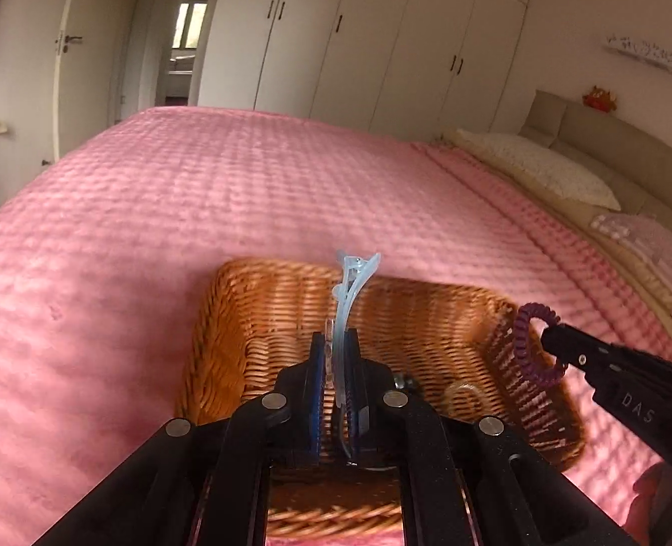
the pale blue hair clip observed depth (inches): 6
Distance (the spot at pixel x=461, y=74, the spot at pixel x=477, y=96) (inches): 9
farther one between the spot at pixel x=338, y=455 and the spot at pixel x=161, y=79: spot at pixel x=161, y=79
wicker basket visible: Yes
